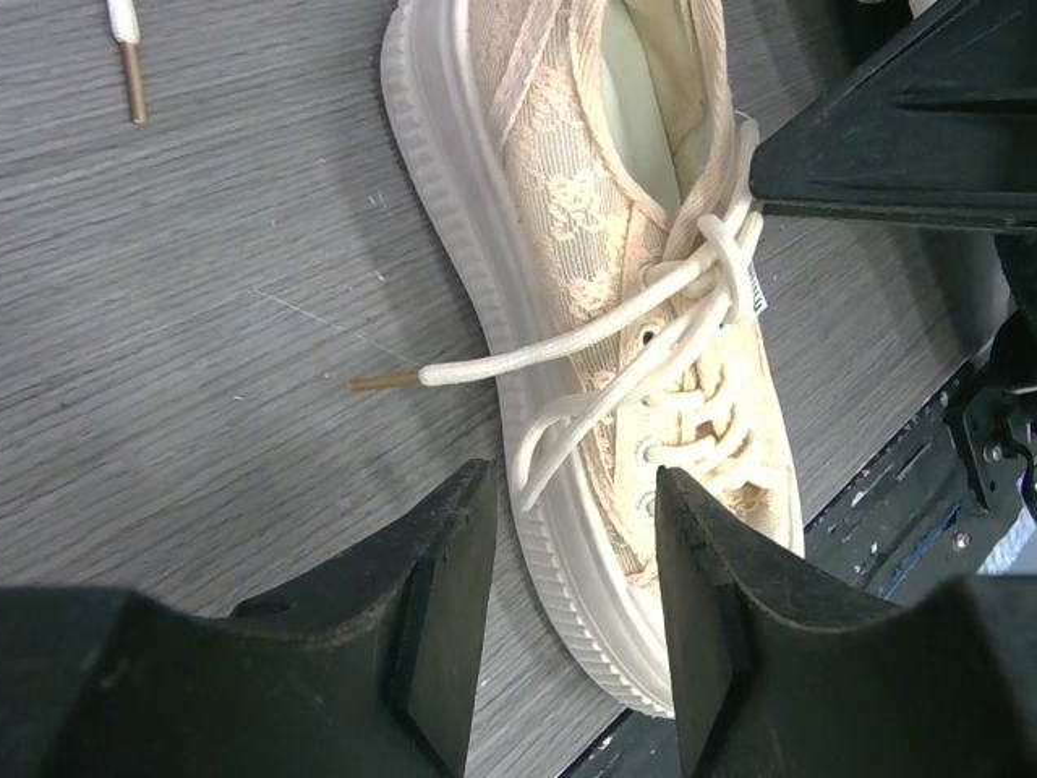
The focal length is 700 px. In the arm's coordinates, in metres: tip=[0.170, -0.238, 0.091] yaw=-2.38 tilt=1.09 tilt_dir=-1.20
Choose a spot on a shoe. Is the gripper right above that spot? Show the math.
Shoe: at (577, 146)
Spot straight below the gripper: (425, 471)
Gap right in the image ≈ 0.007 m
Gap up in the image ≈ 0.078 m
Image right, in the arm's axes = (cos(yaw), sin(yaw)) = (cos(-2.38), sin(-2.38)) = (-0.724, -0.690)
Image up, in the arm's axes = (-sin(yaw), cos(yaw)) = (0.690, -0.724)
Move = gap right · image right + gap up · image up = 0.007 · (-0.724, -0.690) + 0.078 · (0.690, -0.724) = (0.049, -0.061) m
New position = tip + move = (0.170, -0.238) + (0.049, -0.061) = (0.219, -0.299) m
Distance to move = √(0.049² + (-0.061)²) = 0.078 m
Lined up (within 0.02 m)? 0.078 ≥ 0.02, so no
